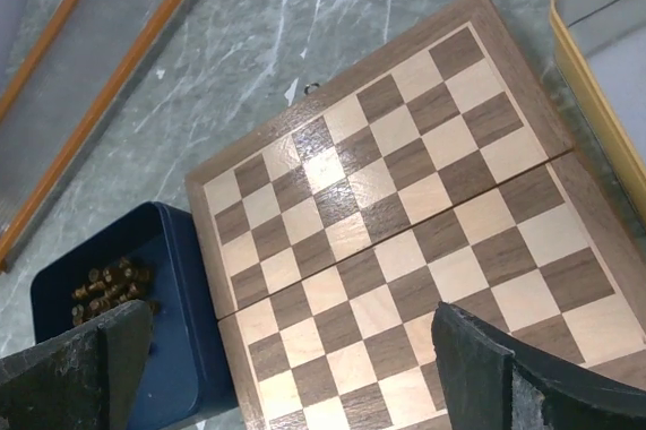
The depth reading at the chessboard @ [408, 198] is 34 cm.
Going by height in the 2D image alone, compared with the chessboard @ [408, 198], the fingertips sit lower.
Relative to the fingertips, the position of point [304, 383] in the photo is lower.
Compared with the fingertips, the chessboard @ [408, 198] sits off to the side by 7 cm right.
